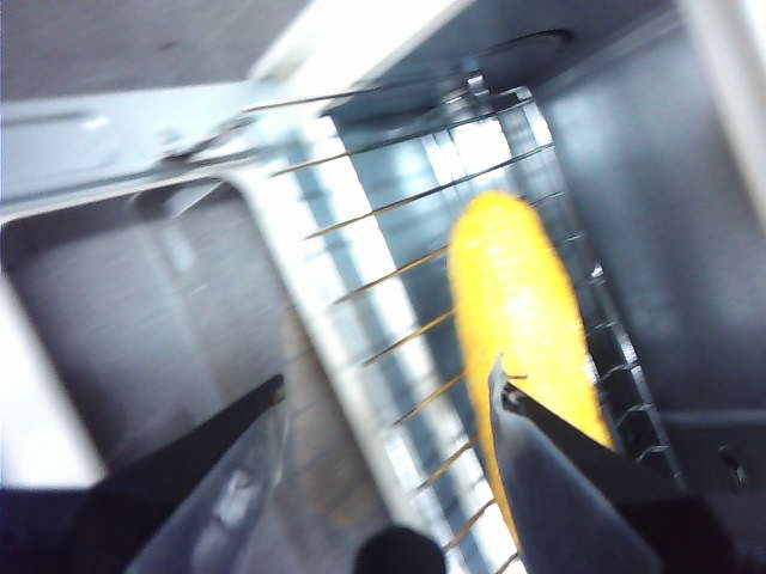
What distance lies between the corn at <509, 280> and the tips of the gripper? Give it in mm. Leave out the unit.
83
